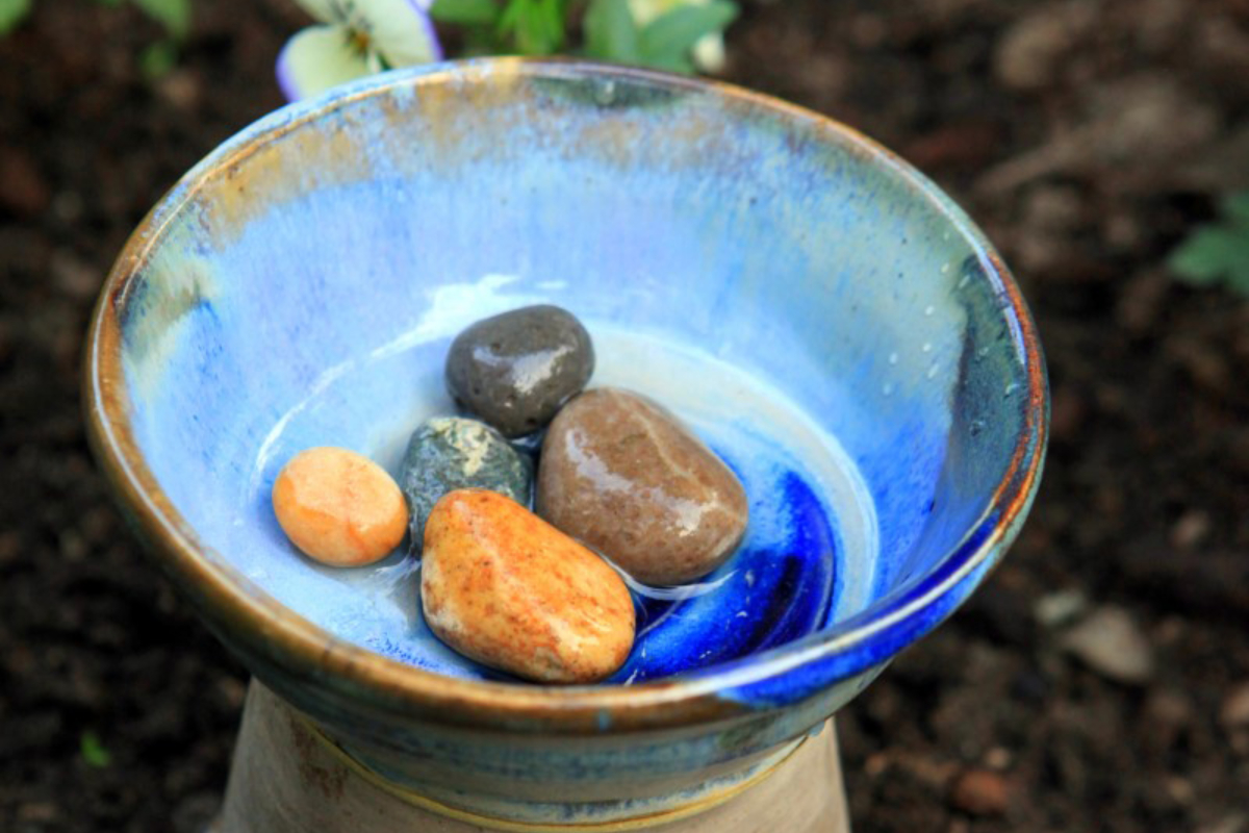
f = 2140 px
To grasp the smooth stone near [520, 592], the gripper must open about 0.030 m.
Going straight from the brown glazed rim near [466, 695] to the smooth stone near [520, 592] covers 0.057 m.
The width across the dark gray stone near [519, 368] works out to 0.026 m.
